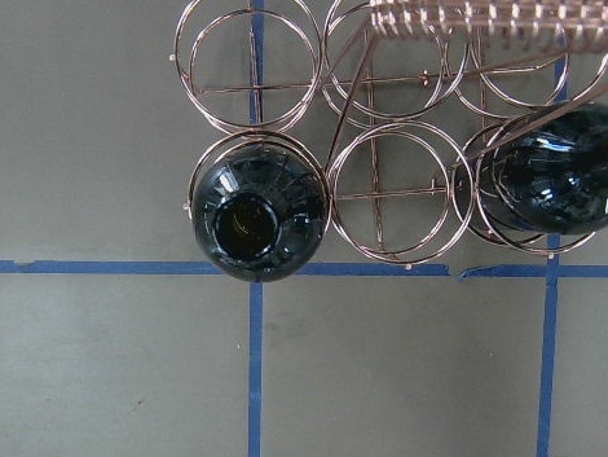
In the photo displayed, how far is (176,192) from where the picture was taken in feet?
1.541

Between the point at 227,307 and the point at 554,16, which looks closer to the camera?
the point at 554,16

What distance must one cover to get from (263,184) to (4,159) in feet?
0.889

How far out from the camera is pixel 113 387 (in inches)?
18.83

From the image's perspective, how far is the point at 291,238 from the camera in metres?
0.287

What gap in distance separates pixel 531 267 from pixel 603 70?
162mm

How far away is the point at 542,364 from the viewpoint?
480 millimetres

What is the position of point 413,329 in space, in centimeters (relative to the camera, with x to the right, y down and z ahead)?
(8.8, 8.1, 47.8)

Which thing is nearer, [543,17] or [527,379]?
[543,17]

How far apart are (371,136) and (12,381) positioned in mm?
343

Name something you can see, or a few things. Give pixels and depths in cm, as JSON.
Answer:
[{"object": "wine basket", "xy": [512, 7], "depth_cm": 14.5}]

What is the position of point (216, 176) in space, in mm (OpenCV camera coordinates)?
(-46, -27, 316)

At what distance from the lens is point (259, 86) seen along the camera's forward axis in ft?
1.522

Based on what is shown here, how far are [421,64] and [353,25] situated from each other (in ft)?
0.195

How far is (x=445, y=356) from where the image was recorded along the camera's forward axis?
0.479m

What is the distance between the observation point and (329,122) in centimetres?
46.7

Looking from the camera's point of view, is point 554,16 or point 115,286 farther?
point 115,286

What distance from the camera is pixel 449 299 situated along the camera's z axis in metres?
0.476
